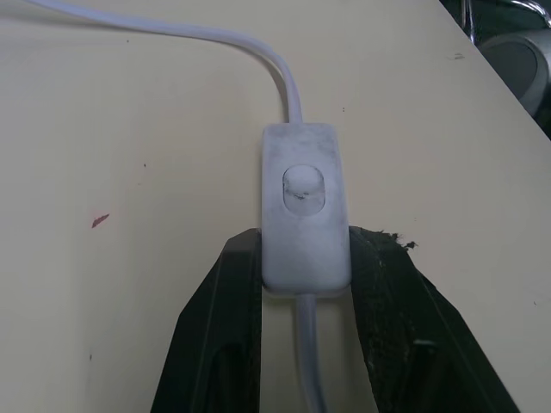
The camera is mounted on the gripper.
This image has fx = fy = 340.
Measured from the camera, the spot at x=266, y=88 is 14 centimetres away.
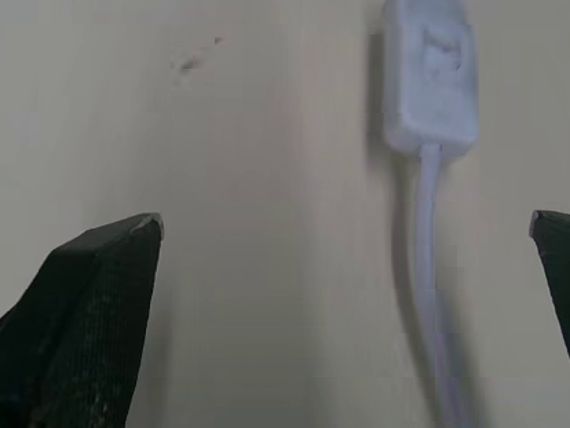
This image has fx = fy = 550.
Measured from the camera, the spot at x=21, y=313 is 7 centimetres away.
